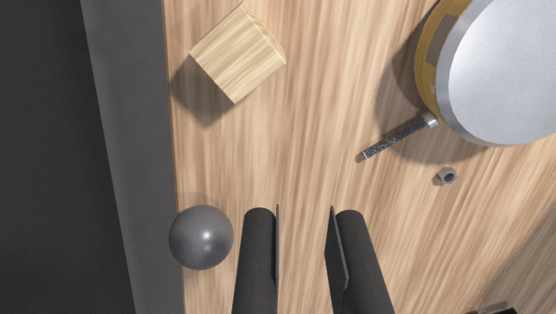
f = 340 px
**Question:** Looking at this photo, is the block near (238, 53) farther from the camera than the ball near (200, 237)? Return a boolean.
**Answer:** False

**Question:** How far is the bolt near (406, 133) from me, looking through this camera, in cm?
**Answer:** ~19.6 cm.

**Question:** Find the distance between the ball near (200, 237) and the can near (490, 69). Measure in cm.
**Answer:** ~16.7 cm.

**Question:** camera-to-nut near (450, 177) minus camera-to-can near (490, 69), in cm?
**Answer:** ~6.7 cm.

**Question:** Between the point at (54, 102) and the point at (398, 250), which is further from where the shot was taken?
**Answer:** The point at (54, 102).

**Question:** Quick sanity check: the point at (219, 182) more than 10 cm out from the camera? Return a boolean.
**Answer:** True

